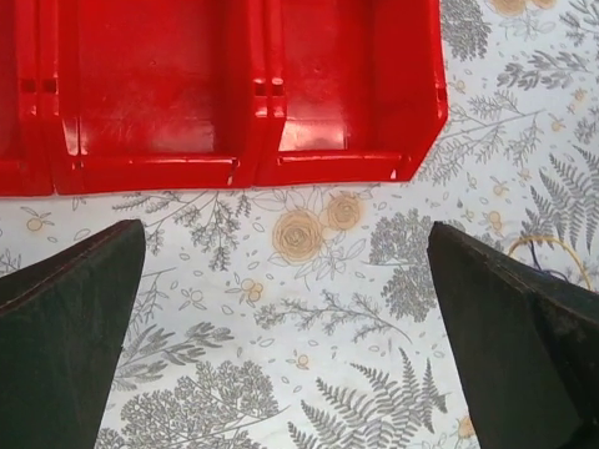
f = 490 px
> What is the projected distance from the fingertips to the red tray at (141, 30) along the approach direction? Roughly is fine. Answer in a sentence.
The red tray at (141, 30) is 21 centimetres ahead.
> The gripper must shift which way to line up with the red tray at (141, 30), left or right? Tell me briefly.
Left!
